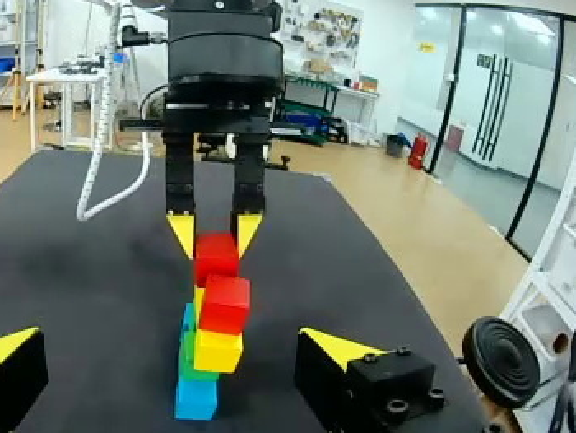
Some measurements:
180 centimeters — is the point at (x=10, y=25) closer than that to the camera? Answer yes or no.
No.
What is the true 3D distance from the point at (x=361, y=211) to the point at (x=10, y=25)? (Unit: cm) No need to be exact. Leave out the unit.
444
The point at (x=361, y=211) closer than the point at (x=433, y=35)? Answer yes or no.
Yes.
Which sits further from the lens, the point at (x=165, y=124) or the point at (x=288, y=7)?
point at (x=288, y=7)
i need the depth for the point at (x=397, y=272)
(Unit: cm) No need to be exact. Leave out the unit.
54
